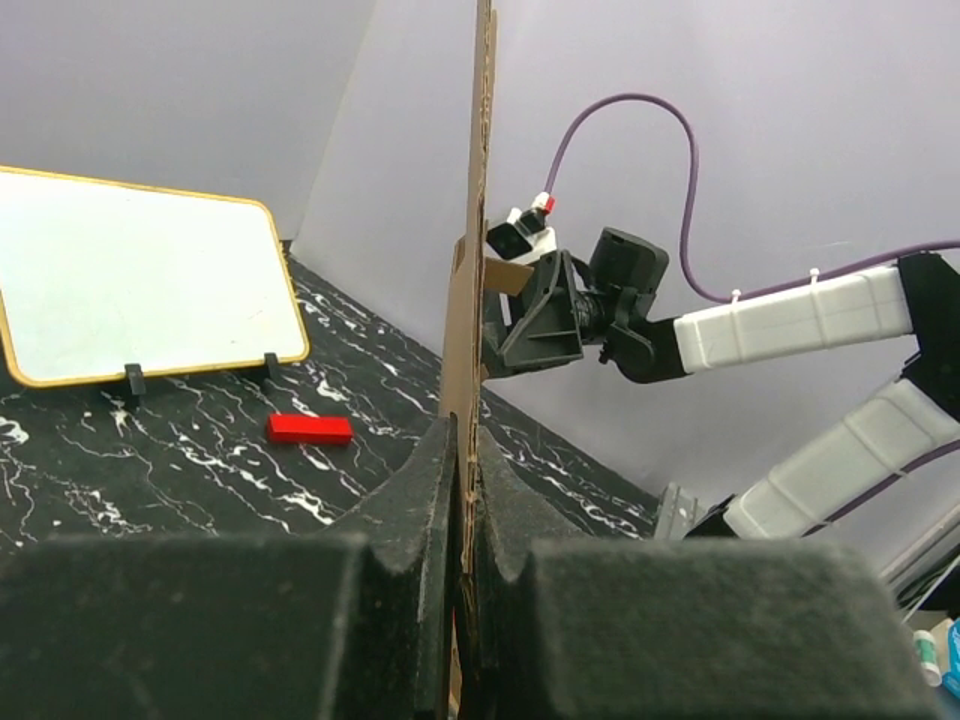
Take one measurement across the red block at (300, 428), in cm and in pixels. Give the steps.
Physical size ≈ 8.8 cm
Edge pixels: (267, 427), (351, 431)
Apparent size = √((351 − 267)² + (431 − 427)²) = 84 px
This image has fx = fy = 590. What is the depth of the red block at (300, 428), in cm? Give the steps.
Depth = focal length × physical size / apparent size = 590 × 8.8 / 84 = 61.8 cm
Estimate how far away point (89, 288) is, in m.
0.545
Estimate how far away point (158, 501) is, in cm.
47.7
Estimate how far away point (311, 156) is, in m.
0.956
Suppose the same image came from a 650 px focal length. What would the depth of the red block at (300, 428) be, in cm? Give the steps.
Depth = focal length × physical size / apparent size = 650 × 8.8 / 84 = 68.1 cm
